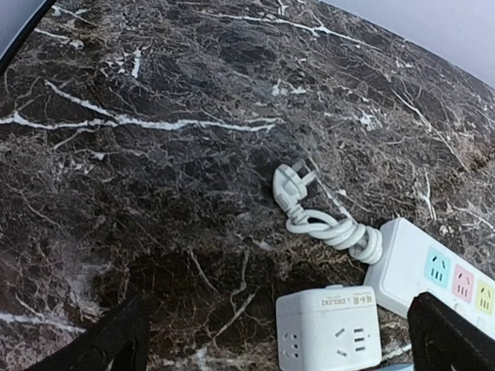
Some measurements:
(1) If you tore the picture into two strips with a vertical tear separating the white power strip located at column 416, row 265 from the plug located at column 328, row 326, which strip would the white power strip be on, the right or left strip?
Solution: Right.
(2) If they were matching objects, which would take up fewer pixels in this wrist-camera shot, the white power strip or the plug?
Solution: The white power strip.
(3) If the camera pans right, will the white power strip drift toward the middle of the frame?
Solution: Yes.
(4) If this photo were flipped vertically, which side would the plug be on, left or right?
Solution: Right.
